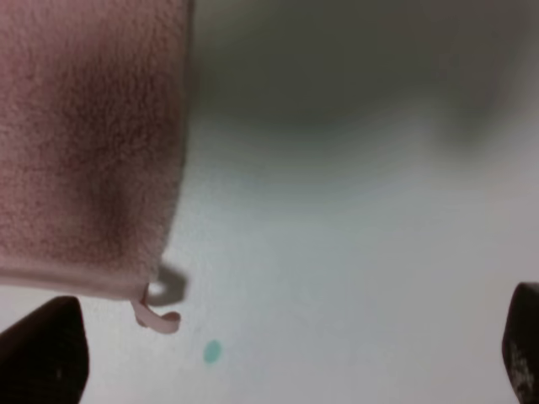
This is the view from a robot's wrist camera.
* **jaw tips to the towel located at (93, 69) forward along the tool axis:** 0.05 meters.
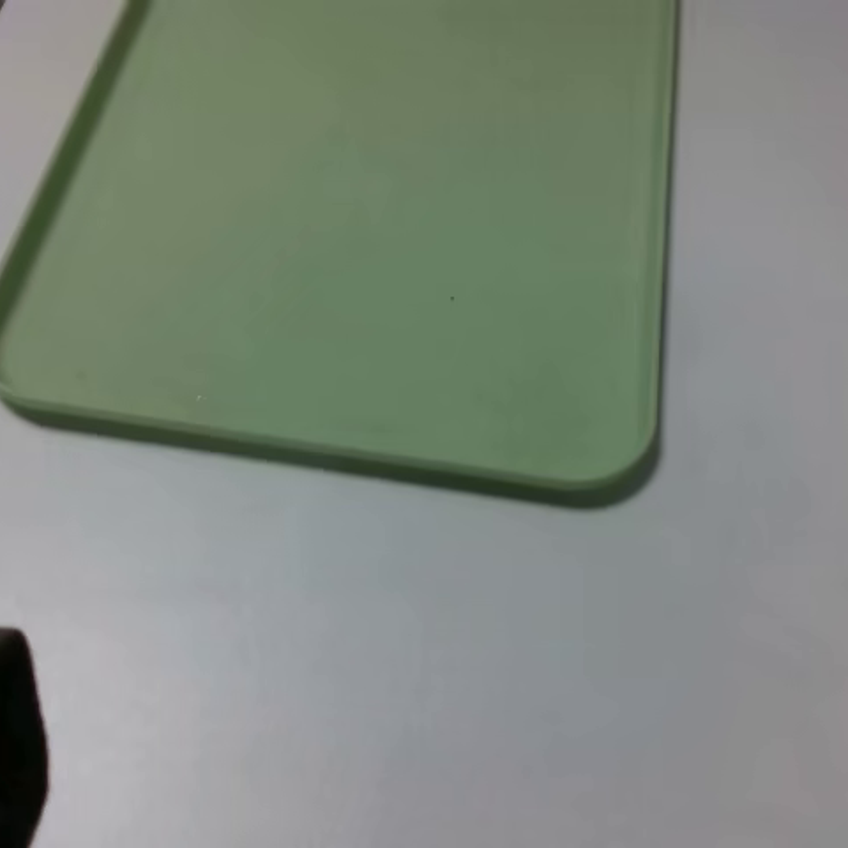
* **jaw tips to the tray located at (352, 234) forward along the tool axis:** 0.34 meters.
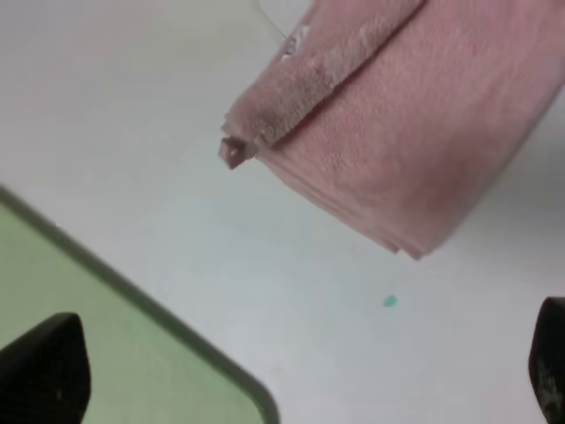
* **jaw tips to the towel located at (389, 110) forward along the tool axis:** 0.21 meters.
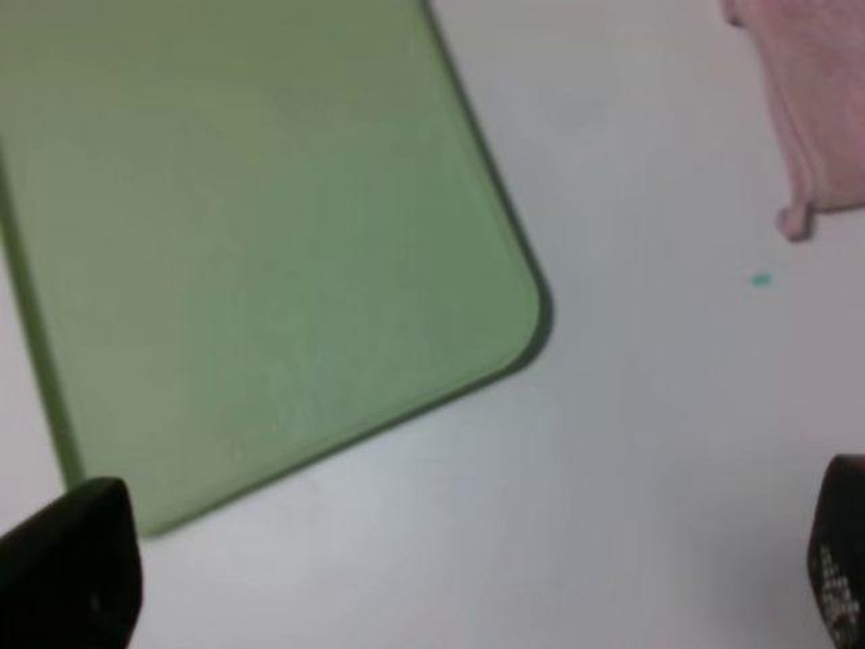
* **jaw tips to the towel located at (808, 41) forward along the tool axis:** 0.31 meters.
